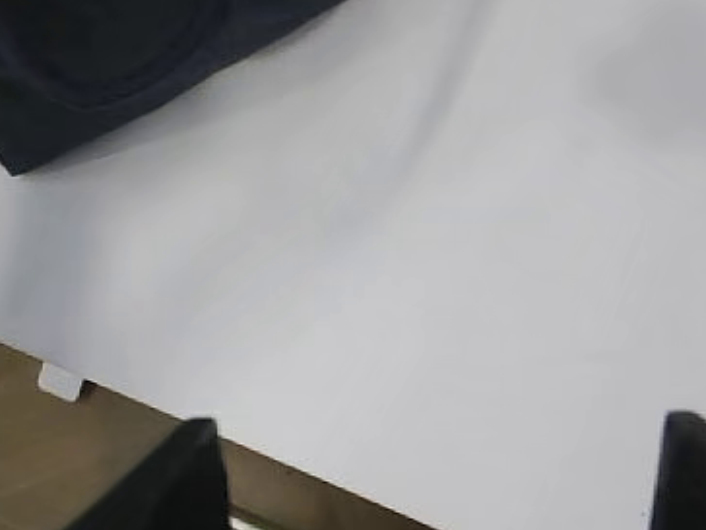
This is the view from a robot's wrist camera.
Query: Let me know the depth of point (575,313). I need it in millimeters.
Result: 467 millimeters
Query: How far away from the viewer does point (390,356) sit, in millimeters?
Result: 481 millimeters
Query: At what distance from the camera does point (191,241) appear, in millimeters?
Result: 521 millimeters
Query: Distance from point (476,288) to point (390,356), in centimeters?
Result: 5.6 centimeters
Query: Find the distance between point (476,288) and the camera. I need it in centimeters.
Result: 48.1 centimeters
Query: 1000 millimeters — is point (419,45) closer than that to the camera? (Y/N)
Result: Y
